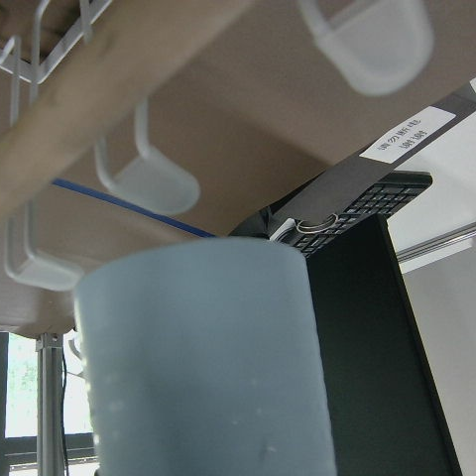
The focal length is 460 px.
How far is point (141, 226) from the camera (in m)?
0.477
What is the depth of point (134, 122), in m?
0.332
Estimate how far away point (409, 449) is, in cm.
37.3
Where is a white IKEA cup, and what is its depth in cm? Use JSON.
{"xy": [198, 329], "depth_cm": 9.9}
